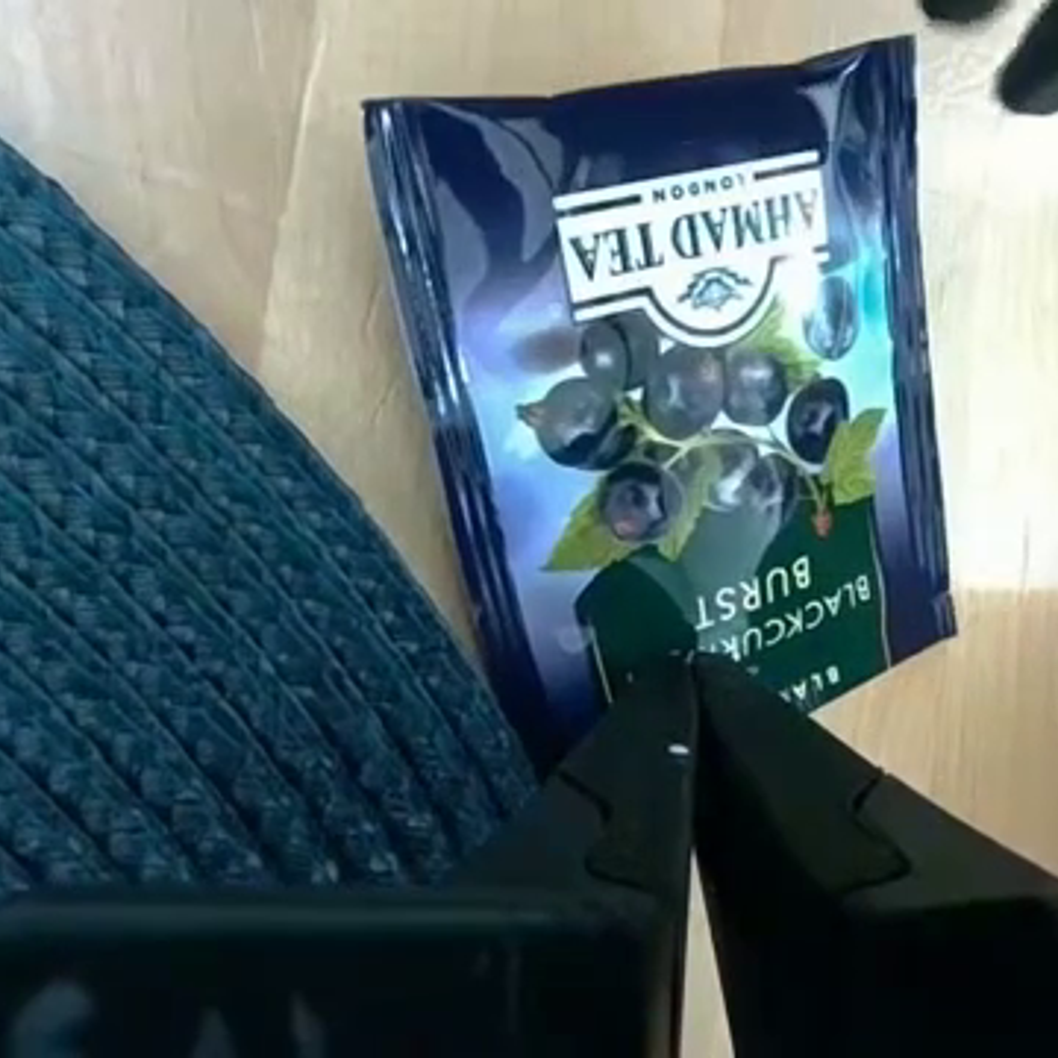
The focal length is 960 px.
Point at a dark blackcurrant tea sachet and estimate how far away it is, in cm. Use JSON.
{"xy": [656, 233], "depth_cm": 9.6}
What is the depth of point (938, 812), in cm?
6.9
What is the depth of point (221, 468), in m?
0.083
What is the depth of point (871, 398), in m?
0.113
